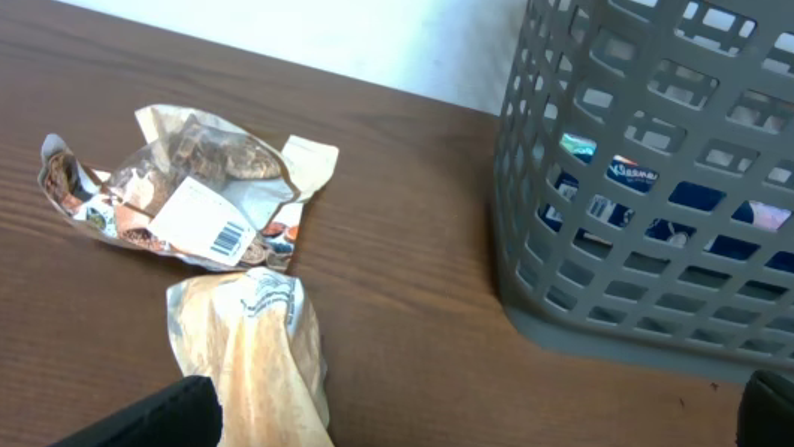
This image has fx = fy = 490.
**Question:** I need to center on the barcode label at (198, 223). Shift left or right?
**Answer:** left

**Question:** How far must the end effector move forward until its tips are level with the barcode label at (198, 223)? [cm]
**Answer:** 17.6

